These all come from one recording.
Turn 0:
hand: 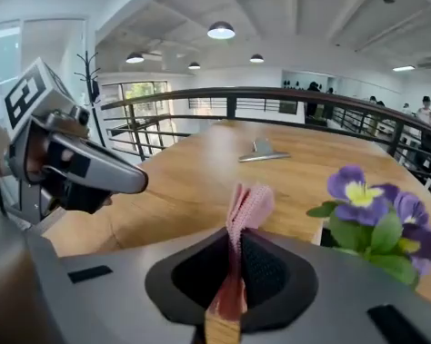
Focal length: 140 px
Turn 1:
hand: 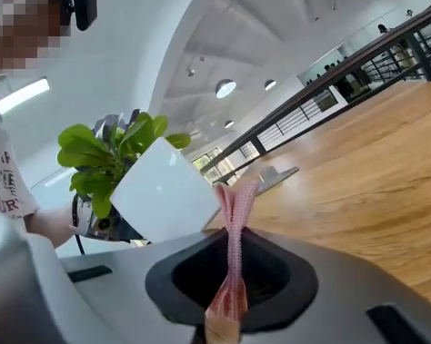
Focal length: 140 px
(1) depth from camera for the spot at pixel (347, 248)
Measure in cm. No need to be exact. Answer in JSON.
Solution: {"result_cm": 10}
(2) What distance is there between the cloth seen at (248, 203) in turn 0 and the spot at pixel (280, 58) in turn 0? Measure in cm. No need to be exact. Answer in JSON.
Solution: {"result_cm": 599}
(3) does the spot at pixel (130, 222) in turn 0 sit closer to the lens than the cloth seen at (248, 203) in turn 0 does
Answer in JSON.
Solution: {"result": false}
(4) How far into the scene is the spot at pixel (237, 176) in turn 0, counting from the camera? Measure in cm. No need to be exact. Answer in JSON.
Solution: {"result_cm": 32}
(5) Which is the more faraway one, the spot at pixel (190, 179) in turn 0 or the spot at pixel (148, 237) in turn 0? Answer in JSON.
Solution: {"result": "spot at pixel (190, 179) in turn 0"}
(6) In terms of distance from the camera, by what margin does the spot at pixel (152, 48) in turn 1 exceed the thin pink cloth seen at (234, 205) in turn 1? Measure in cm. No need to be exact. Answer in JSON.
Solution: {"result_cm": 98}
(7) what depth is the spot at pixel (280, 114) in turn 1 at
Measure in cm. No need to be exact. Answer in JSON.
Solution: {"result_cm": 76}
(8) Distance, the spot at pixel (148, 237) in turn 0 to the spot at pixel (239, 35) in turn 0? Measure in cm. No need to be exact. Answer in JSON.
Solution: {"result_cm": 585}
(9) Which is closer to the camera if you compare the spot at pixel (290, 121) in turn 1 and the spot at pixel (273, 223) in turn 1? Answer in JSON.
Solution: {"result": "spot at pixel (273, 223) in turn 1"}
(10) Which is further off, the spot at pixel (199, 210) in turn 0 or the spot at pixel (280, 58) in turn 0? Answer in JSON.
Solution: {"result": "spot at pixel (280, 58) in turn 0"}
